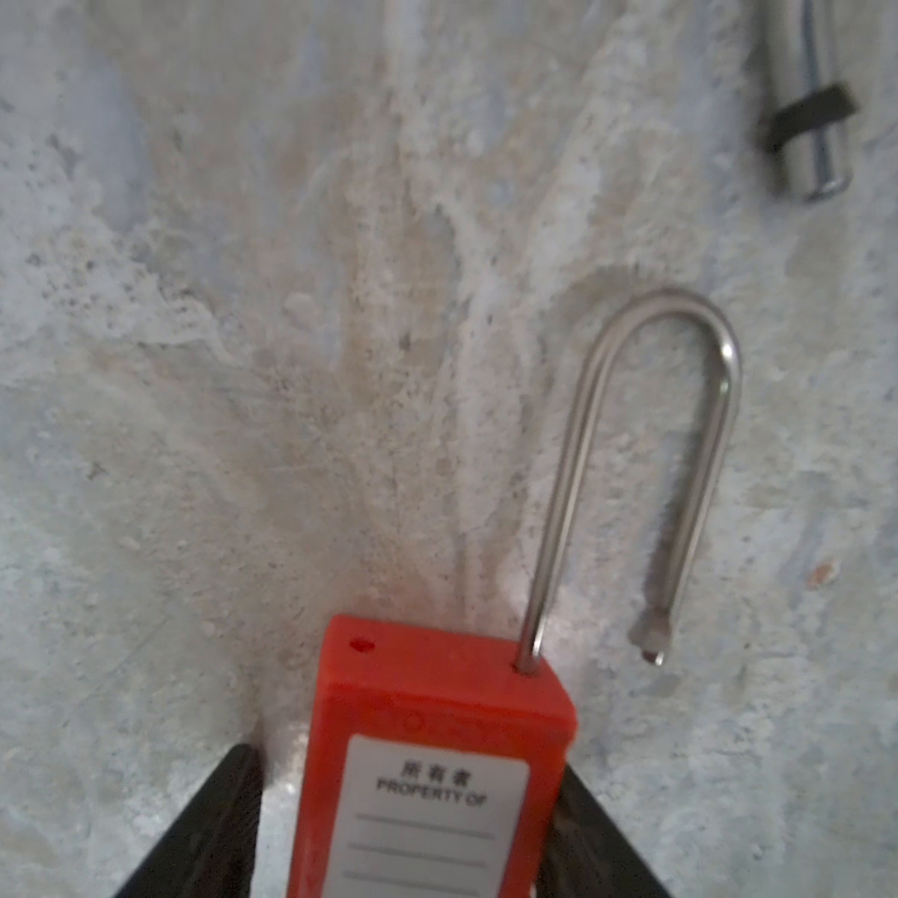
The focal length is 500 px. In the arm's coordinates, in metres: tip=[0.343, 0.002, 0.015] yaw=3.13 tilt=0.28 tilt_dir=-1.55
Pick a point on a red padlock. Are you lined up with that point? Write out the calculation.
Red padlock: at (442, 718)
Going straight down, the gripper lands at: (373, 772)
Error right in the picture ≈ 0.010 m
Error up in the picture ≈ 0.023 m
Picture right, in the arm's axes = (cos(yaw), sin(yaw)) = (cos(3.13), sin(3.13)) = (-1.000, 0.012)
Picture up, in the arm's axes = (-sin(yaw), cos(yaw)) = (-0.012, -1.000)
Move = error right * picture right + error up * picture up = 0.010 * (-1.000, 0.012) + 0.023 * (-0.012, -1.000) = (-0.010, -0.023) m
Target = tip + move = (0.343, 0.002) + (-0.010, -0.023) = (0.333, -0.021) m
Distance to move = sqrt((-0.010)^2 + (-0.023)^2) = 0.025 m
Lined up (within 0.02 m)? 0.025 >= 0.02, so no
